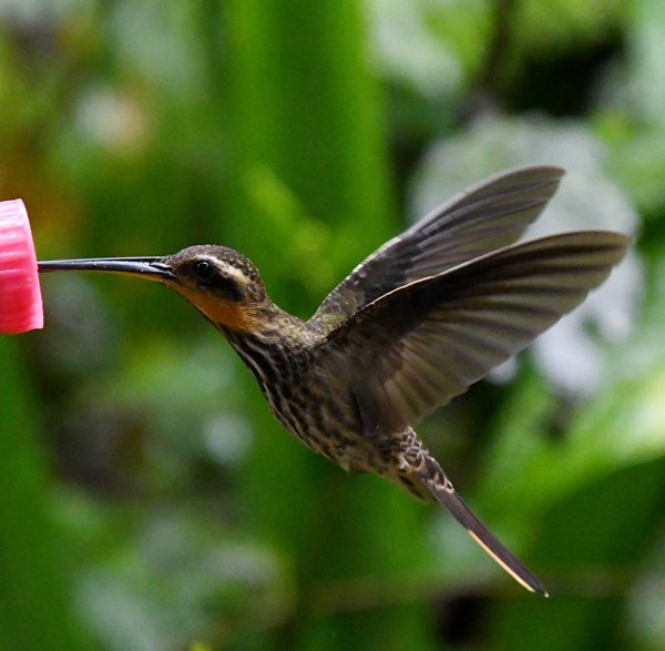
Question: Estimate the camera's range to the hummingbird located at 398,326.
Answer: 0.387 m.

